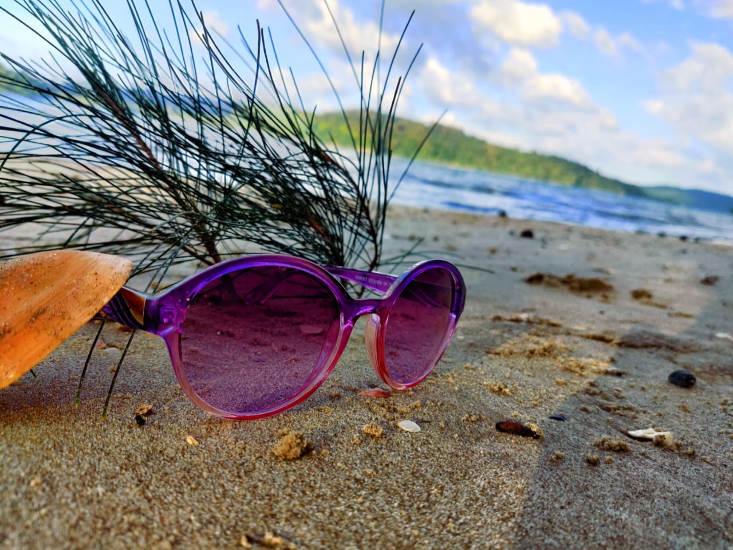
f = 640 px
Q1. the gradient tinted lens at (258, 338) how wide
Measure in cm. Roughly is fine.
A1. The breadth of the gradient tinted lens at (258, 338) is about 6 cm.

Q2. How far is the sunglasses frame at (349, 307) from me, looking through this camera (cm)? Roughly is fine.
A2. Looking through the camera, the sunglasses frame at (349, 307) is about 21 cm away.

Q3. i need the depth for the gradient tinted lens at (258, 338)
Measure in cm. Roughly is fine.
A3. The distance between the lens and the gradient tinted lens at (258, 338) is 23 cm.

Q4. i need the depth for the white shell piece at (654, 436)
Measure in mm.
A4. From the viewpoint of this photo, the white shell piece at (654, 436) is 220 mm away.

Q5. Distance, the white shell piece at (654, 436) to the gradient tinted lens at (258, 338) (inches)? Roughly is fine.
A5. Measured in 3D, the distance from the white shell piece at (654, 436) to the gradient tinted lens at (258, 338) is 6 in.

